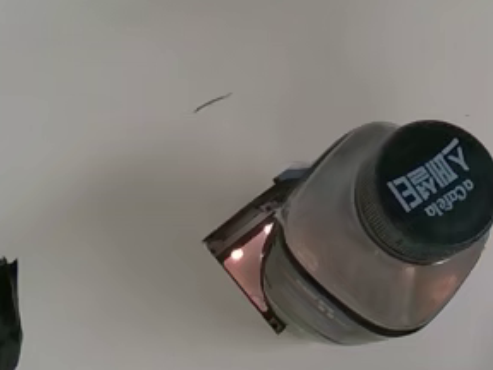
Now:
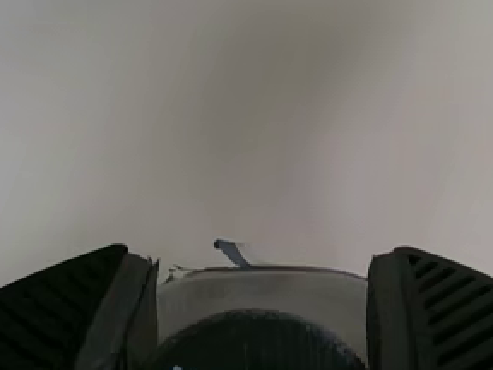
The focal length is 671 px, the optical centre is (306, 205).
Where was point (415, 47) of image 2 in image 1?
out of view
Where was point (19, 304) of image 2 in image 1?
on the gripper
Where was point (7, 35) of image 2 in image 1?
out of view
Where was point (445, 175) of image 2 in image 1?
out of view
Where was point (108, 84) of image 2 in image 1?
out of view
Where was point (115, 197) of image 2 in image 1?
out of view
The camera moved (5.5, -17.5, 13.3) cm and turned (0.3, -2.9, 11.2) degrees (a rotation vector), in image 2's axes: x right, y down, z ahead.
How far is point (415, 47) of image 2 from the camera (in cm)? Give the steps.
Match in image 1: out of view, so can't triangulate
Depth by eye ~ 30.1 cm
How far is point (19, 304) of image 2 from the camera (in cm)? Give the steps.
Match in image 1: it moves with the camera, so can't triangulate
Depth by eye ~ 10.2 cm
